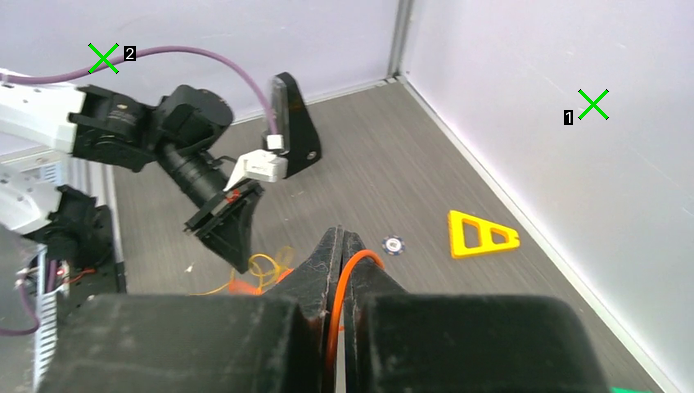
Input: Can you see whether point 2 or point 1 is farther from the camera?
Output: point 2
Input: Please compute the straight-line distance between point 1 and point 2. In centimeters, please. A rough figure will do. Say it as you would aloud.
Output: eighty-six centimetres
